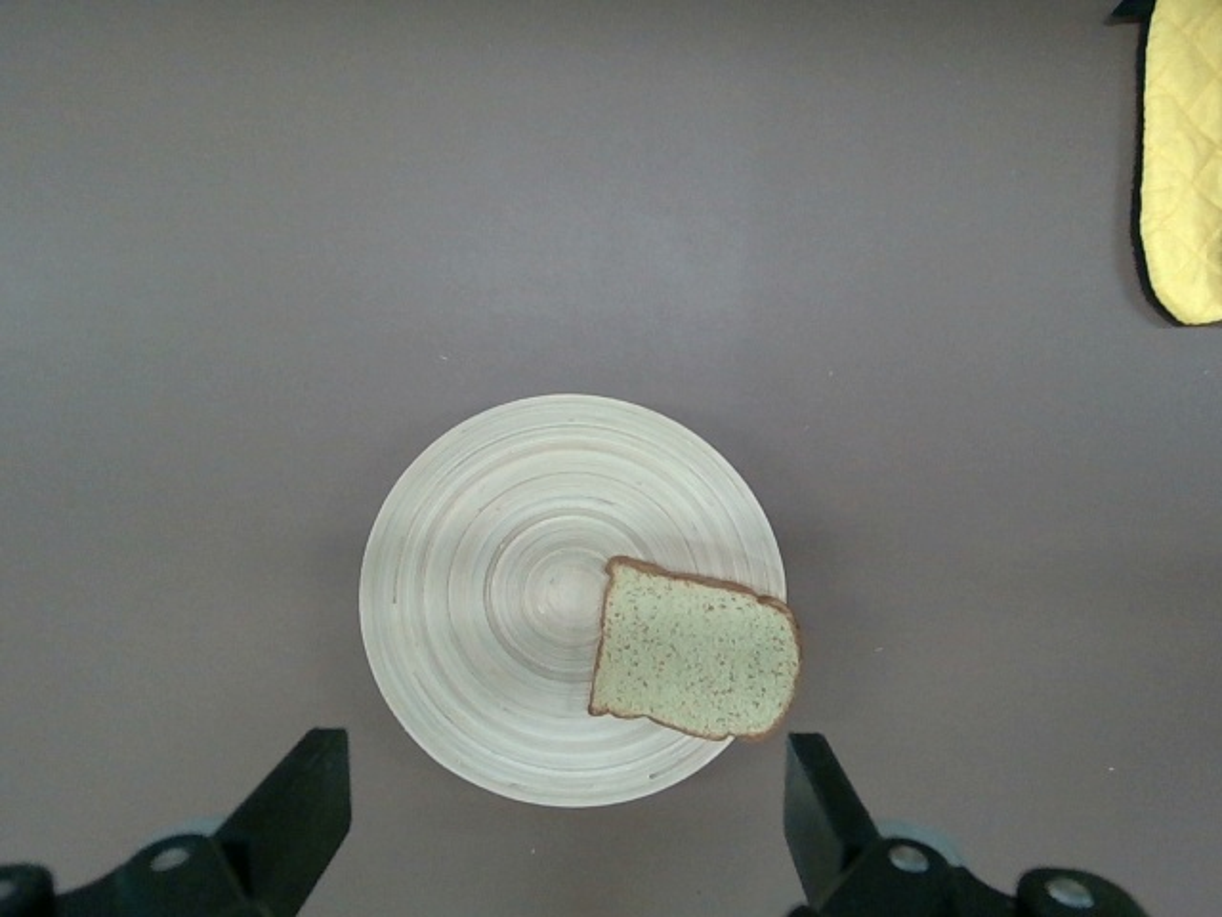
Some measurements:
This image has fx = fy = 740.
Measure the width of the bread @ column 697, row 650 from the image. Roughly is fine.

0.14 meters

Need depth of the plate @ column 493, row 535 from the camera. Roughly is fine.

0.54 meters

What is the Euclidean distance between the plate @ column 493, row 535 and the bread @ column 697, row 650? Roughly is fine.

0.17 meters

